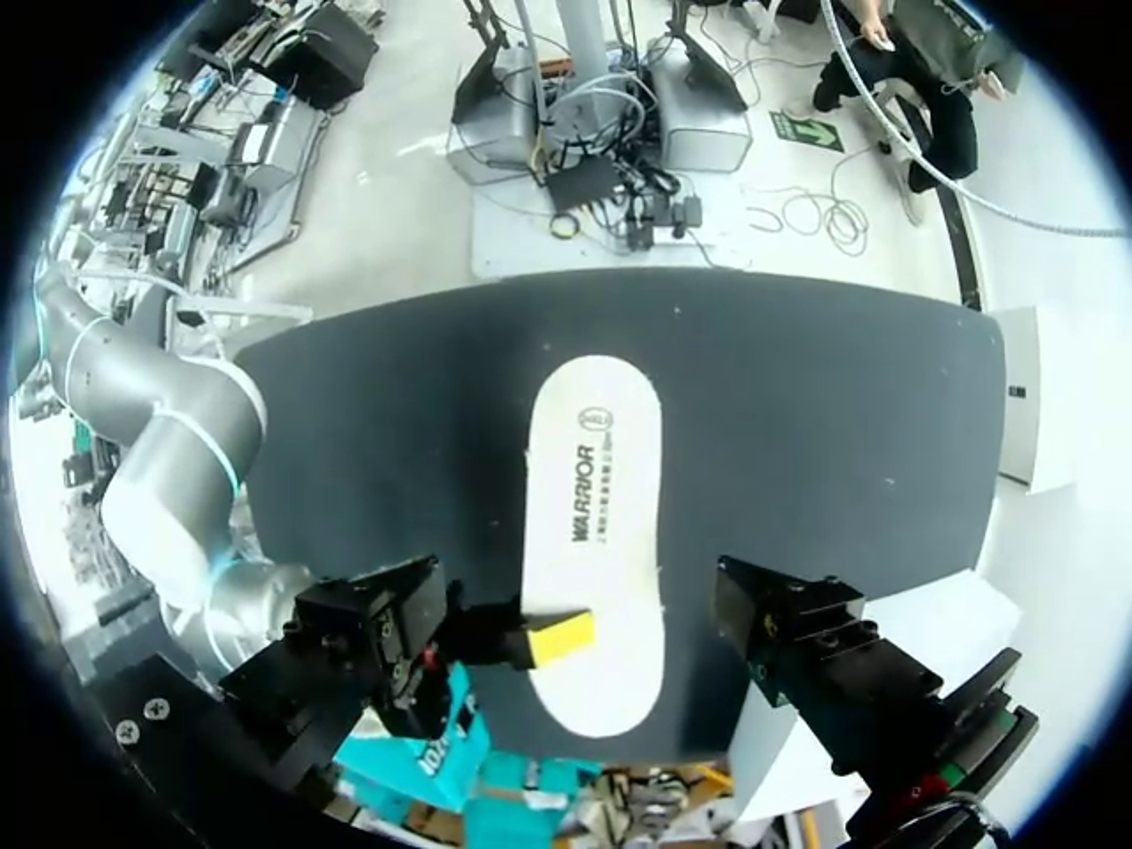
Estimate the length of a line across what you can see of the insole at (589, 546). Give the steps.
Physical span ≈ 6.8 cm
Edges: (527, 547), (656, 545)
Span in pixels = √((656 - 527)² + (547 - 545)²) = 129 px
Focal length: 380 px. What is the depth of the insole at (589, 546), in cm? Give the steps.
Depth = focal length · physical span / span in pixels = 380 · 6.8 / 129 = 20.0 cm
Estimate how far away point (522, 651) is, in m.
0.17
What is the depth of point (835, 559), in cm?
32.6
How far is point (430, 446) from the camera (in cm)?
37.7
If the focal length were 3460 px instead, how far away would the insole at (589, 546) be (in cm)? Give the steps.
Depth = focal length · physical span / span in pixels = 3460 · 6.8 / 129 = 182.4 cm
